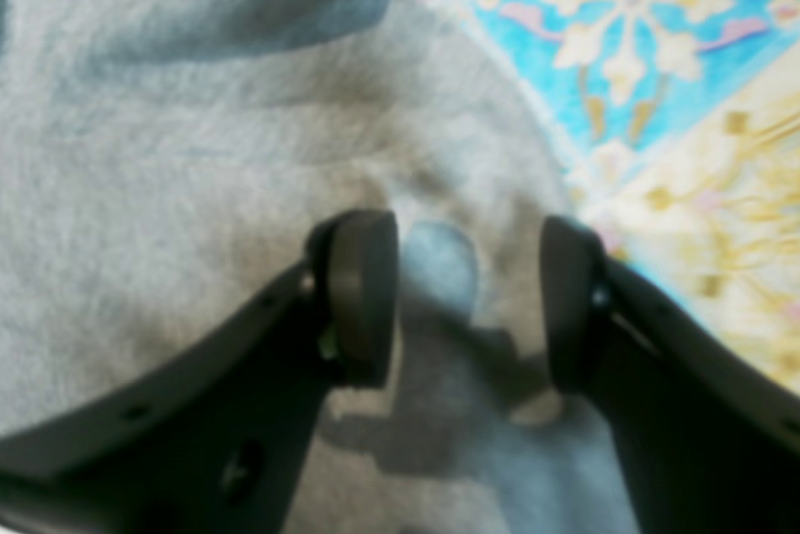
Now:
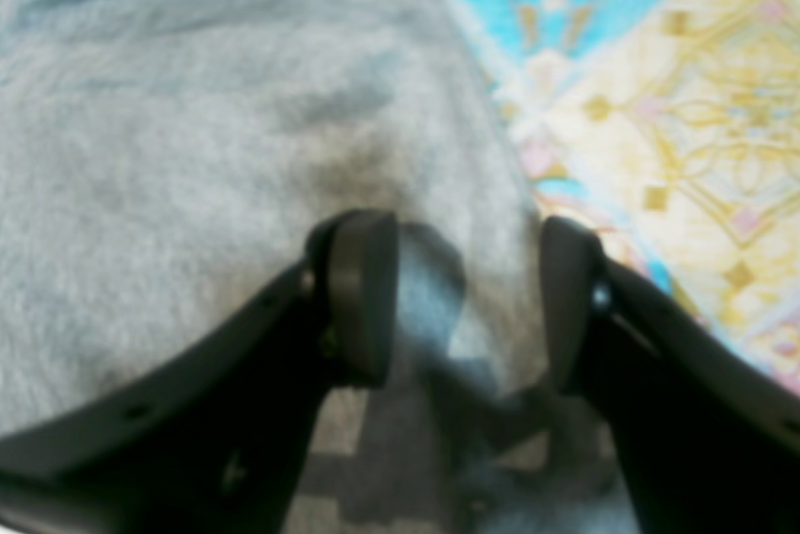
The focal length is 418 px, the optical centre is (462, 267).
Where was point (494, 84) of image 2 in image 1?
[564, 169]
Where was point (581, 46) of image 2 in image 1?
[645, 139]
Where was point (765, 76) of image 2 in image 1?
out of view
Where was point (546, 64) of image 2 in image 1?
[612, 154]
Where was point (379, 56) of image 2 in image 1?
[455, 139]
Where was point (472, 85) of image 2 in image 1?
[542, 171]
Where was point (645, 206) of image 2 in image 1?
[701, 292]
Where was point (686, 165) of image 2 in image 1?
[740, 258]
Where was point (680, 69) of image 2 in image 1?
[738, 166]
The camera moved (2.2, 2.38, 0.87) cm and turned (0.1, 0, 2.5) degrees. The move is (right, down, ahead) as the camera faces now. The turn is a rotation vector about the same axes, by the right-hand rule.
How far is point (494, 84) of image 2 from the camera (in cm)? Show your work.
Same point in image 1: (564, 169)
Lens distortion: small
Corrected for the turn = (564, 169) rotated by (-0.1, 0, -2.5) degrees = (560, 165)
Disparity in y = 165 - 84 = 81 px
Pixels from centre = 165 - 267 = -102 px
Depth = (focal length * move down - pixels from centre * move ahead) / disparity = (418 * 2.38 - (-102) * 0.87) / 81 = (994.84 - (-88.74)) / 81 = 1083.58 / 81 = 13.4 cm
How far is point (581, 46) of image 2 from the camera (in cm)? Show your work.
Same point in image 1: (645, 139)
Lens distortion: small
Corrected for the turn = (645, 139) rotated by (-0.1, 0, -2.5) degrees = (639, 132)
Disparity in y = 132 - 46 = 86 px
Pixels from centre = 132 - 267 = -135 px
Depth = (focal length * move down - pixels from centre * move ahead) / disparity = (418 * 2.38 - (-135) * 0.87) / 86 = (994.84 - (-117.45)) / 86 = 1112.29 / 86 = 12.9 cm
